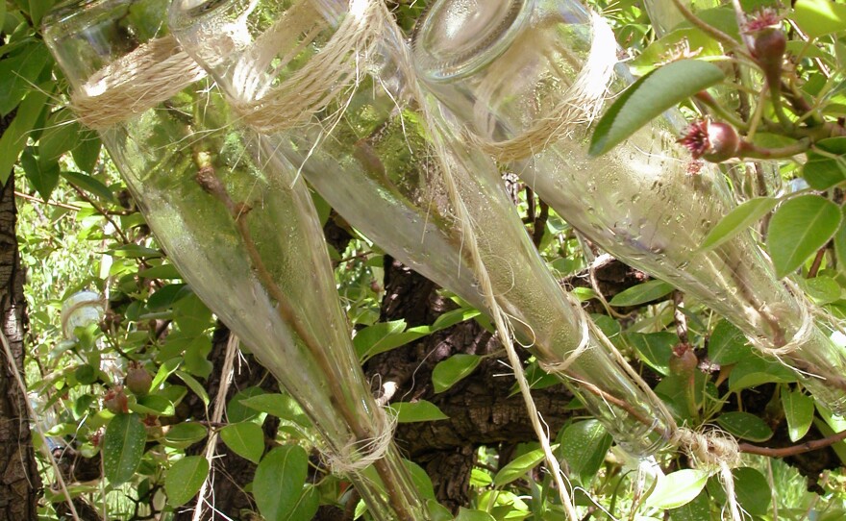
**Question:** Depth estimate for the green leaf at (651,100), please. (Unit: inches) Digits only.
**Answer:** 24.9

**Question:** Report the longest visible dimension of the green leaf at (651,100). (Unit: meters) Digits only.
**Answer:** 0.065

